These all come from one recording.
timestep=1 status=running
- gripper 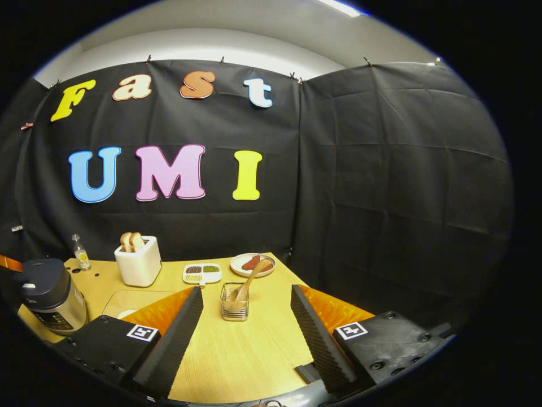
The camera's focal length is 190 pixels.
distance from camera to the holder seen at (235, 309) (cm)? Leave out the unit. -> 39.3
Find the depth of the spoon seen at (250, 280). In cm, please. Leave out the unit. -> 46.2
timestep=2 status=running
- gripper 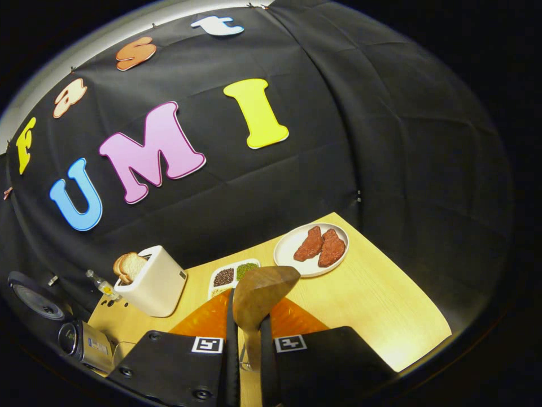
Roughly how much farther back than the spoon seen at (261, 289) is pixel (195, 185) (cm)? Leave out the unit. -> 52.9
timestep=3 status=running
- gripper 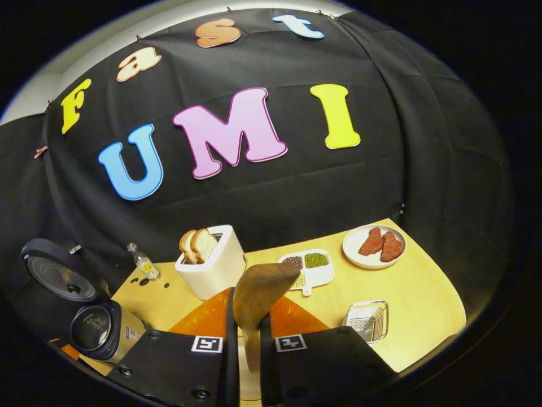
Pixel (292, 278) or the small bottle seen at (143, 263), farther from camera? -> small bottle seen at (143, 263)
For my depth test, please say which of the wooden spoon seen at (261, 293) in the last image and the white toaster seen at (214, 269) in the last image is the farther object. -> white toaster
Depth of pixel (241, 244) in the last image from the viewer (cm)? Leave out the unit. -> 75.4
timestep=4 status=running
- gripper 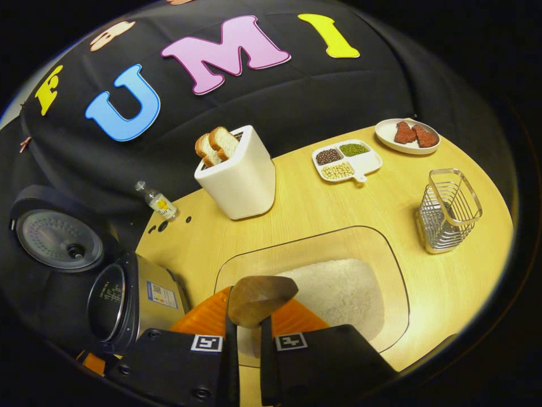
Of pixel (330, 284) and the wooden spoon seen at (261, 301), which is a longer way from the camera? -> pixel (330, 284)
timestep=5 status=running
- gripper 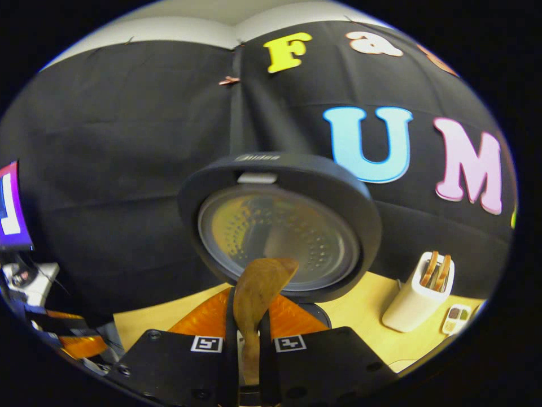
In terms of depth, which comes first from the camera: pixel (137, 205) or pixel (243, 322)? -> pixel (243, 322)
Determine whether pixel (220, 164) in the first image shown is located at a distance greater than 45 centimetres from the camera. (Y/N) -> Y
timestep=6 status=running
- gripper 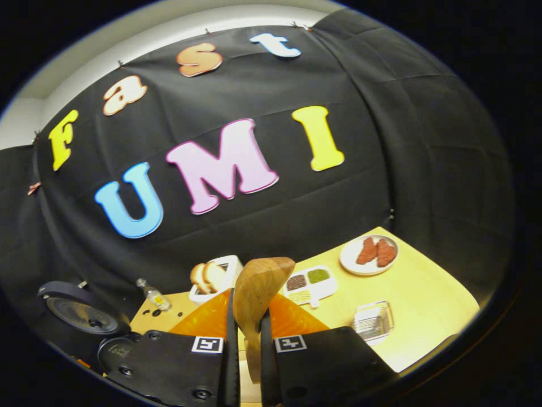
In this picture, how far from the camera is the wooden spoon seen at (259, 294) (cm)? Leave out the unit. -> 8.1
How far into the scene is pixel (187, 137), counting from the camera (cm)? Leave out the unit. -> 59.5
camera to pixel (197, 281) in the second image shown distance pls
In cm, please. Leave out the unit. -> 50.3
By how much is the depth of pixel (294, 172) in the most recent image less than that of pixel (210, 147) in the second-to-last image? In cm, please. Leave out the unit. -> 27.8
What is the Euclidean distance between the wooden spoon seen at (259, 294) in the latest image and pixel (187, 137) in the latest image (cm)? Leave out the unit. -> 68.8
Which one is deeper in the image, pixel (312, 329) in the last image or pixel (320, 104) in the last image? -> pixel (320, 104) in the last image
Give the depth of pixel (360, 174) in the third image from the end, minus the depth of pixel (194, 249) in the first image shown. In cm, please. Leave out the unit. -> -53.7
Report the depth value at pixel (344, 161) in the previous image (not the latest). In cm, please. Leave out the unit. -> 71.1
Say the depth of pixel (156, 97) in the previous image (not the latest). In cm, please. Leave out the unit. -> 67.1
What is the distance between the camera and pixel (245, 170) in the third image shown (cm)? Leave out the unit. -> 64.6
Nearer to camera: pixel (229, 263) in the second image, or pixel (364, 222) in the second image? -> pixel (229, 263) in the second image
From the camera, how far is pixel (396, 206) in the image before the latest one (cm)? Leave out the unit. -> 52.3
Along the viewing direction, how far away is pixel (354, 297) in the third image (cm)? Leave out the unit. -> 34.9
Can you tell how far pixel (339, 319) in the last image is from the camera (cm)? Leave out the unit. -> 35.2
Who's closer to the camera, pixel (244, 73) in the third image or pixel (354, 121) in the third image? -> pixel (244, 73) in the third image
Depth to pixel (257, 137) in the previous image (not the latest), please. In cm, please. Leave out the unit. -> 96.4
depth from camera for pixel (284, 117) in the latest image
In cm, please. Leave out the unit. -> 66.6
